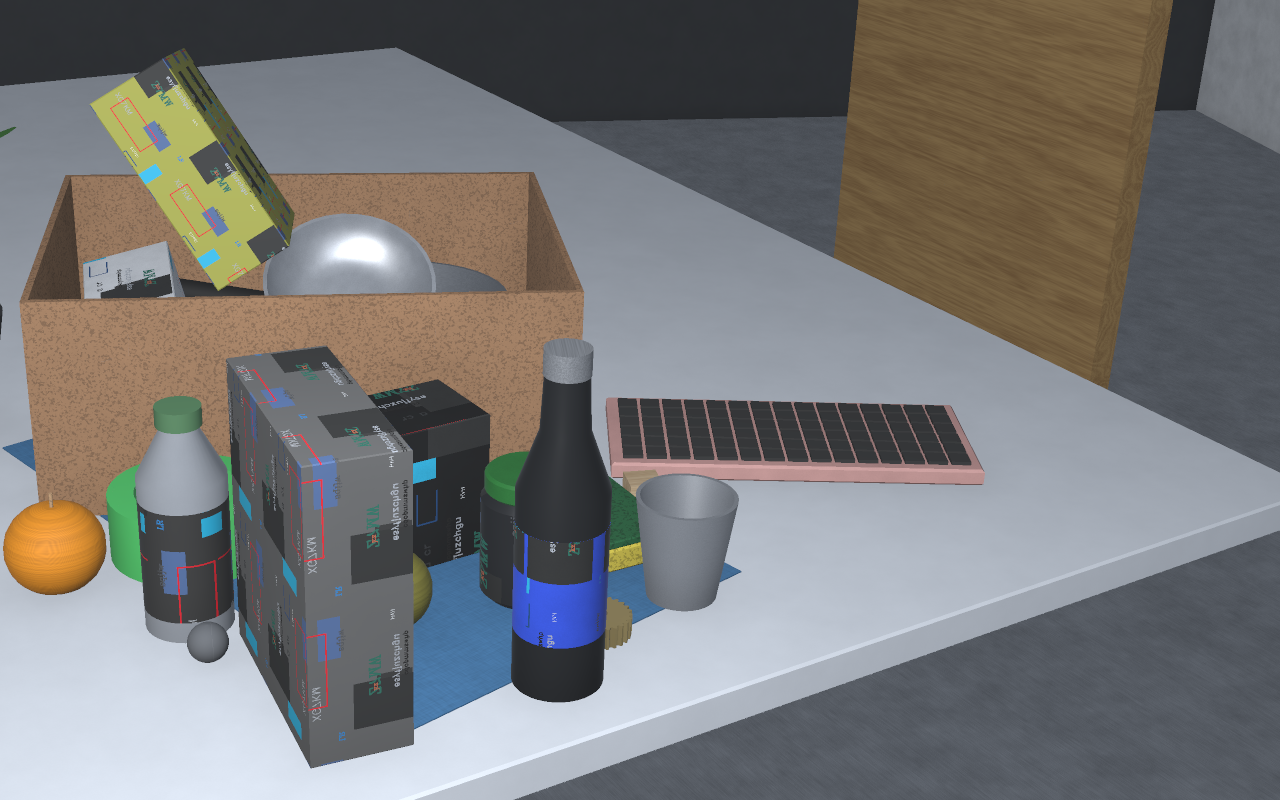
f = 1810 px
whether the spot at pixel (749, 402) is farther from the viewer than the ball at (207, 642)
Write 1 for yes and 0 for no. 1
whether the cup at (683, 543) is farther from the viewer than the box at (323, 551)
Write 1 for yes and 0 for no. 1
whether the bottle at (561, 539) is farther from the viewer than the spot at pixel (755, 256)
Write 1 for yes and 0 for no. 0
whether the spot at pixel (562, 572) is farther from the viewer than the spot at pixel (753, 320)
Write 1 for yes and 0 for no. 0
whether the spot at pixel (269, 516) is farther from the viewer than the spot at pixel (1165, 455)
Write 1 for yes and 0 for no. 0
